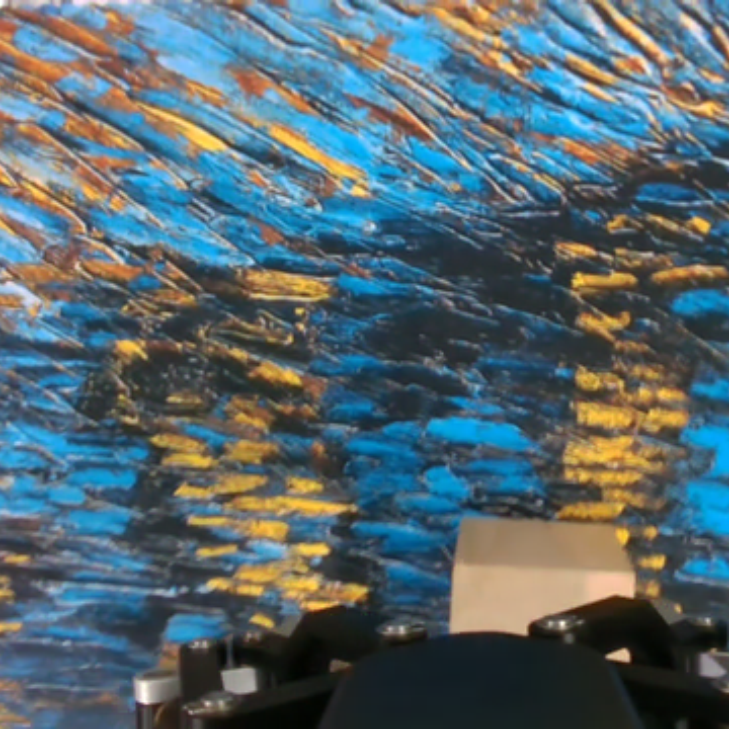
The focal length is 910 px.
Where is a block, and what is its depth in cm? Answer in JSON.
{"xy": [537, 568], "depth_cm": 28.9}
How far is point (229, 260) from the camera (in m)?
0.340
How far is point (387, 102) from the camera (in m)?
0.333
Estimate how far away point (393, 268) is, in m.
0.339
